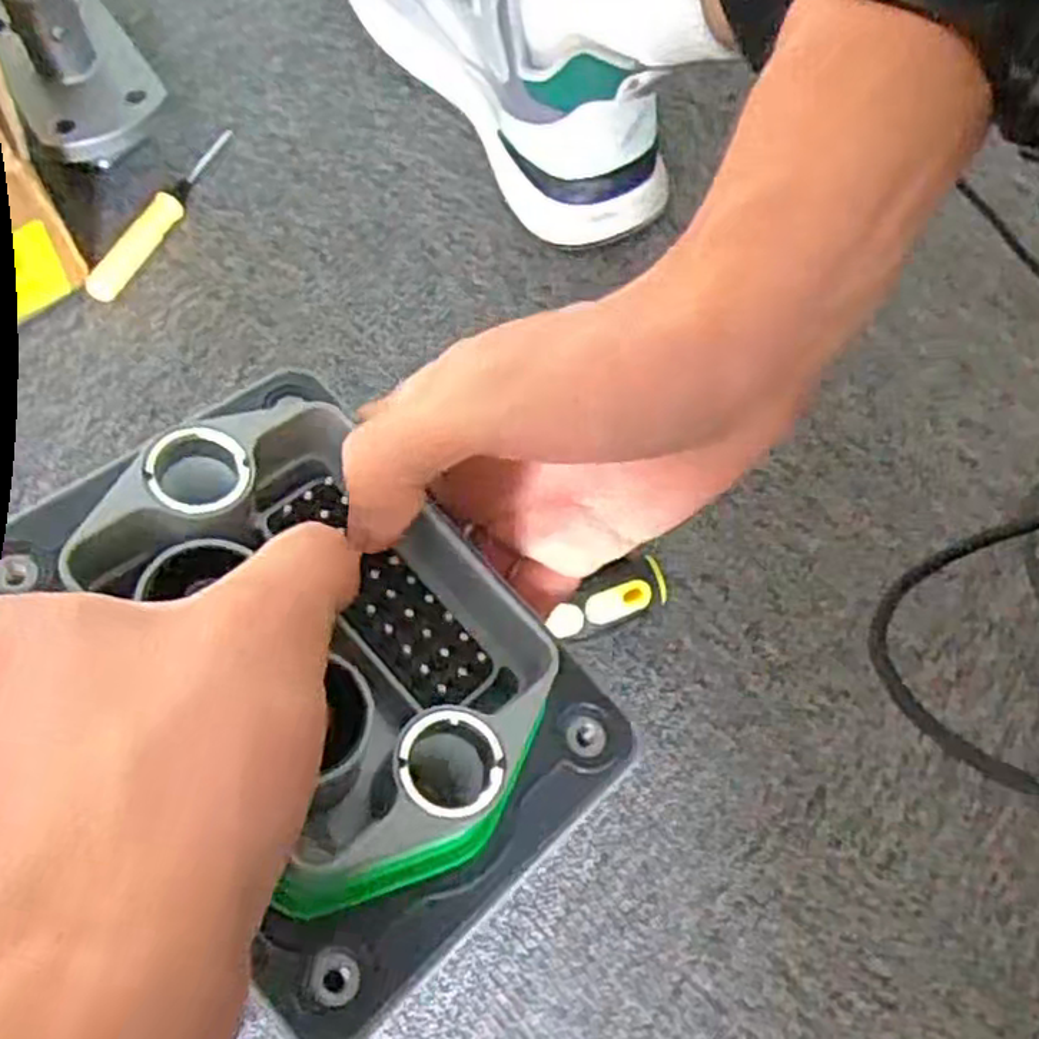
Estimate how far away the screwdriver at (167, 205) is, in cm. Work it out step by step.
Edge pixels: (232, 131), (90, 298)
True size across the view ≈ 12.1 cm
Size in the image = sqrt((232 - 90)^2 + (298 - 131)^2) = 219 px
Focal length ≈ 940 px
Depth = focal length * true size / size in the image = 940 * 12.1 / 219 = 51.9 cm
